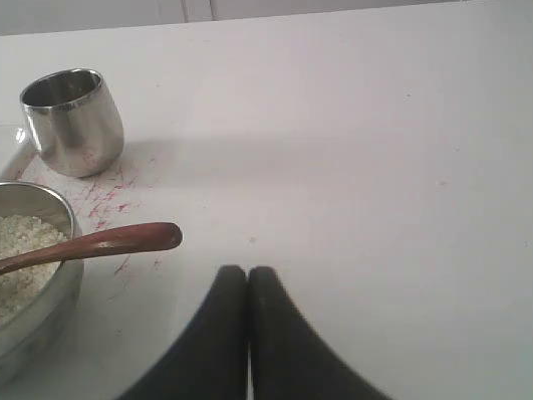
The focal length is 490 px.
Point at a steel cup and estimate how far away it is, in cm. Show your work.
Location: (72, 119)
Opposite edges: (56, 73), (91, 174)
Size in pixels = sqrt((91 - 56)**2 + (174 - 73)**2) = 107 px
Real size ~ 9.5 cm
Depth = focal length * real size / size in pixels = 490 * 9.5 / 107 = 43.5 cm
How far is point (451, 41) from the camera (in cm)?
60.2
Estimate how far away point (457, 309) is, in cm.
30.1
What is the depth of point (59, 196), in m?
0.311
